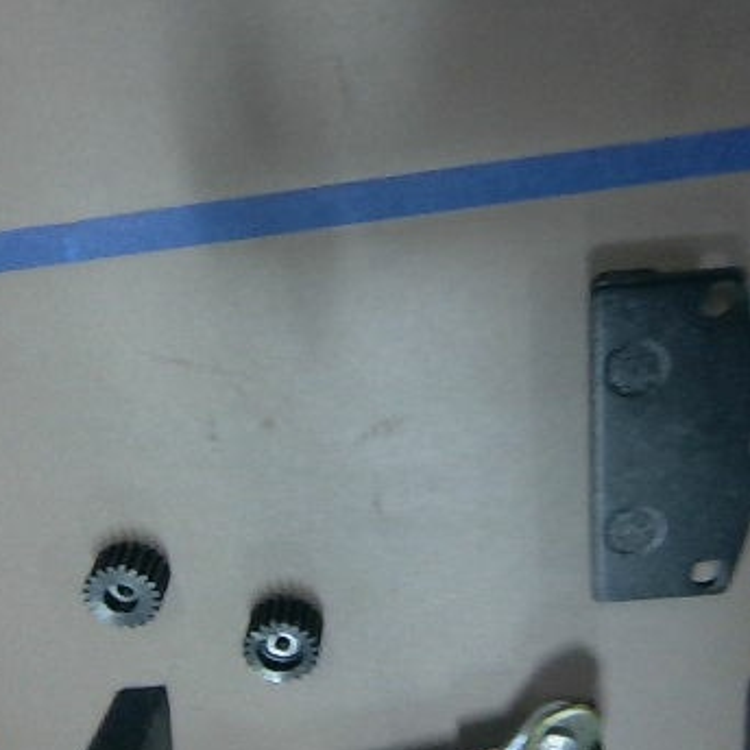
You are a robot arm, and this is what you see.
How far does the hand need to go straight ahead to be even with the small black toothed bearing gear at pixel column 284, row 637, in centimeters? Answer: Approx. 11.5 centimeters
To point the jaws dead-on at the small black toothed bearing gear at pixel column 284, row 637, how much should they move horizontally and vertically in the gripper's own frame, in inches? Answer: 1.5 inches to the left; 1.4 inches down
